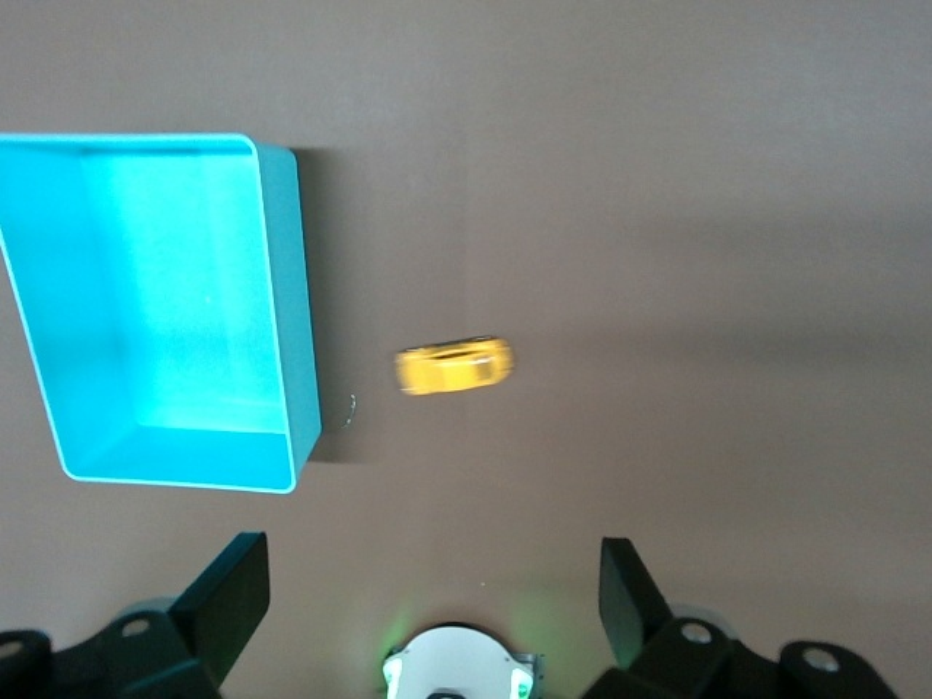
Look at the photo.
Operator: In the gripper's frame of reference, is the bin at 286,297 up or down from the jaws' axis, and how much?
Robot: It's 8.4 centimetres up.
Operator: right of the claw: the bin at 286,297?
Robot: no
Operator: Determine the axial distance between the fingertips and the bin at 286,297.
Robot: It's 35.2 centimetres.
